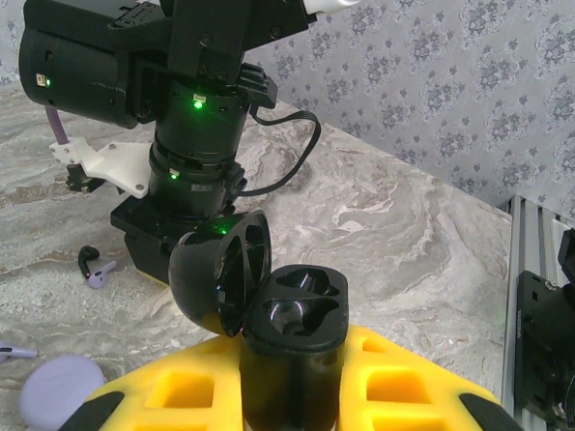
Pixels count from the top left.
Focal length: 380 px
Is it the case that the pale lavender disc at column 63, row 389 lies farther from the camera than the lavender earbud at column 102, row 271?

No.

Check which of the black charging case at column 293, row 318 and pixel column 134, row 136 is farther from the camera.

Pixel column 134, row 136.

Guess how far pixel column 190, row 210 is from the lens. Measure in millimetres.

265 millimetres.

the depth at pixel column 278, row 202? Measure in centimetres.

47.7 centimetres.

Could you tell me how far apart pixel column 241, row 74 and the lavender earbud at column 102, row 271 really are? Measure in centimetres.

21.5 centimetres.

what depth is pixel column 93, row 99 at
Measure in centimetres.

20.9 centimetres.

